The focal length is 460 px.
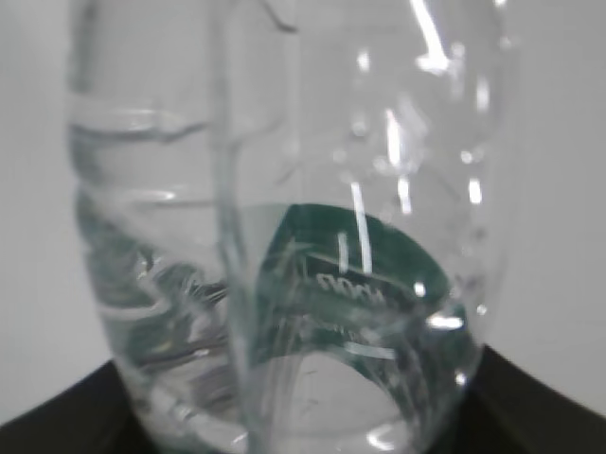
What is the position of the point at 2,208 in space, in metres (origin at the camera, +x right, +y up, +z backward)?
(-0.160, 0.001, -0.247)

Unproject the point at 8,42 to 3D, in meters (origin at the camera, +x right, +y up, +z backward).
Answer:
(-0.161, 0.092, -0.255)

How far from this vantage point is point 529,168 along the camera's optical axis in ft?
0.896

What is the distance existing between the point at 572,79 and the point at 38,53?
1.019 feet

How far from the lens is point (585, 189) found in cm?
25.6

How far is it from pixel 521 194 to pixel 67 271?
284mm

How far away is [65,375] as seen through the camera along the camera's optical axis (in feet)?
0.957

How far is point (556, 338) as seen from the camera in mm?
259

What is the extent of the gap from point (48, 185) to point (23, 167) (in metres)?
0.022

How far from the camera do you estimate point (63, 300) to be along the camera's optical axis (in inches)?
11.64

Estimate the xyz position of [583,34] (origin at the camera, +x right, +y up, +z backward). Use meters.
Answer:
(0.156, 0.098, -0.261)

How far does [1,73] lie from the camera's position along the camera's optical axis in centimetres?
25.0

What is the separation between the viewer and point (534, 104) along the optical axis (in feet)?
0.902

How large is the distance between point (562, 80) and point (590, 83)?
1.4 centimetres

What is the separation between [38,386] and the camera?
10.67 inches

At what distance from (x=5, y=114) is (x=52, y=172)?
4.6cm

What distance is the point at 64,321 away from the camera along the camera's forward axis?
0.296m

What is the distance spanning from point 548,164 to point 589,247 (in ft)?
0.166
